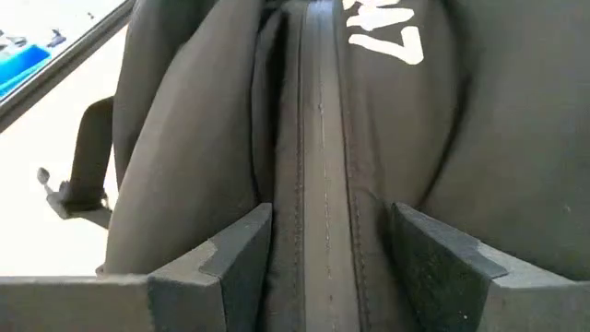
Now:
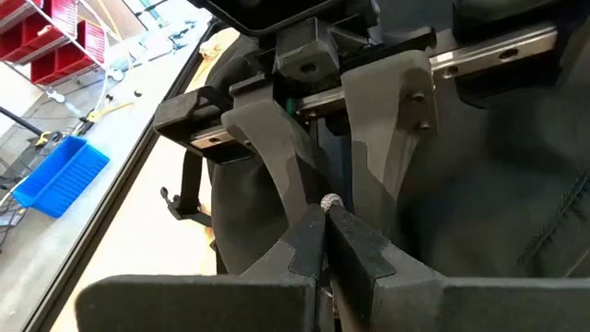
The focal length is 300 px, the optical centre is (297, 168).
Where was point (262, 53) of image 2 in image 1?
out of view
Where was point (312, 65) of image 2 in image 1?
out of view
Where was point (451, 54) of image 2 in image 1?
out of view
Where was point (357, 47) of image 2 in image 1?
out of view
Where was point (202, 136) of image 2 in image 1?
out of view
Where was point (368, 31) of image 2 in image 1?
out of view
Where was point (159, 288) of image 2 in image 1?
on the gripper
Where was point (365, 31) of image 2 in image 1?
out of view
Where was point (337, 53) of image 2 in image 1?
out of view
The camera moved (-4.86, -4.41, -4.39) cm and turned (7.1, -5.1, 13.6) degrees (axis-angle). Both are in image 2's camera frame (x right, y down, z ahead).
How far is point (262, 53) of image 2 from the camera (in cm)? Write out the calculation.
In image 1: out of view, so can't triangulate
Depth by eye ≈ 14.3 cm
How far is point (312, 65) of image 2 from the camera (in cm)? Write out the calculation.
In image 1: out of view, so can't triangulate
Depth by eye ≈ 13.4 cm
